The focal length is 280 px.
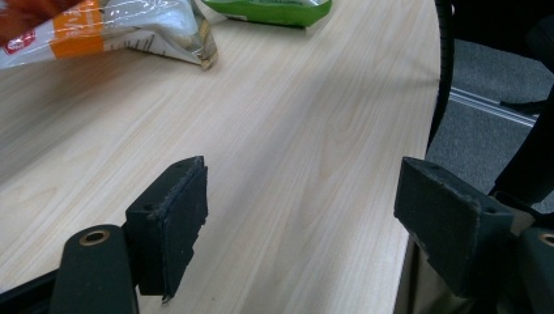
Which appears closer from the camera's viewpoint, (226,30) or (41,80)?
(41,80)

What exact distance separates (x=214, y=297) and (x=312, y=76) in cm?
21.3

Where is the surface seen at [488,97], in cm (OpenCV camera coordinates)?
(92.6, -25.7, 122.2)

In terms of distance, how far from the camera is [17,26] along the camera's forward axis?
22.2 centimetres

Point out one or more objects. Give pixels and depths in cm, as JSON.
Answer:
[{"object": "packet", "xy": [98, 33], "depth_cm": 23.3}]

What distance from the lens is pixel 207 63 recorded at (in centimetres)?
27.4

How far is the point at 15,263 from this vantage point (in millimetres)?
169

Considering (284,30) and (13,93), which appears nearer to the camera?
(13,93)

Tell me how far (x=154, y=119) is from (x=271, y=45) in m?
0.150

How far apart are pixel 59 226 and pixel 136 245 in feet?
0.519

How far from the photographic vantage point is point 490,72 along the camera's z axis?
4.338 feet

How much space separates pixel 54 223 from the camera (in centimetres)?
18.4

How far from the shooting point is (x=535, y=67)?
1365 mm

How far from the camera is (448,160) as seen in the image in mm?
1022

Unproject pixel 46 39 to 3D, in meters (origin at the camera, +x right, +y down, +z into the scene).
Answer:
(-0.185, -0.094, 0.227)

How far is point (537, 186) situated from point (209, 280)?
44.7 cm

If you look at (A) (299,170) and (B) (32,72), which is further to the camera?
(B) (32,72)

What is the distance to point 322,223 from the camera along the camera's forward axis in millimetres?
194
